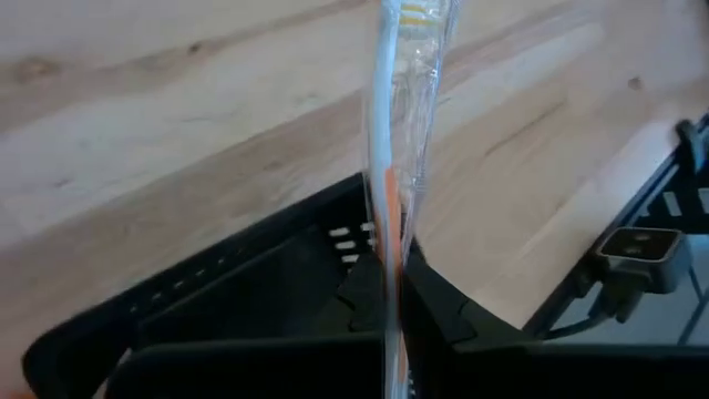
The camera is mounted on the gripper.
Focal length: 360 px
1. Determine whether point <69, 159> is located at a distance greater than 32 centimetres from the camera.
No.
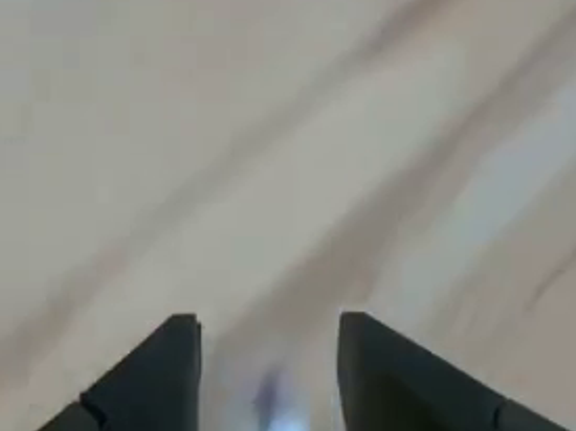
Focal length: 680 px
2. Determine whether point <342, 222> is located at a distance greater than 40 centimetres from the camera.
No.
